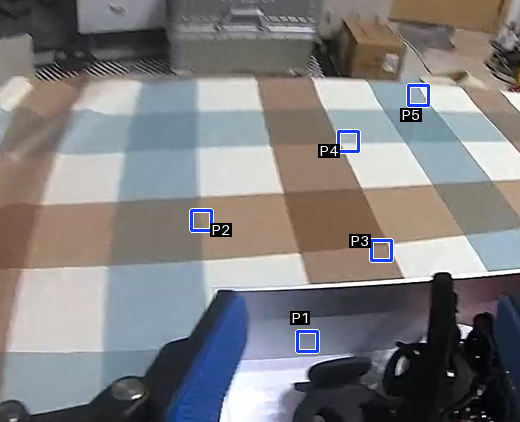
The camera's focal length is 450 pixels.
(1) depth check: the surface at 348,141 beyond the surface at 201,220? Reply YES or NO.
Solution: YES.
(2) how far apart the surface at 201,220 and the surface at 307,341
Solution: 12.9 centimeters.
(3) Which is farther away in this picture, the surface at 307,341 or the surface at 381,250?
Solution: The surface at 381,250.
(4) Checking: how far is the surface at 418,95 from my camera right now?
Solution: 48.5 centimeters.
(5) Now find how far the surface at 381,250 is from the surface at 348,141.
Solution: 13.6 centimeters.
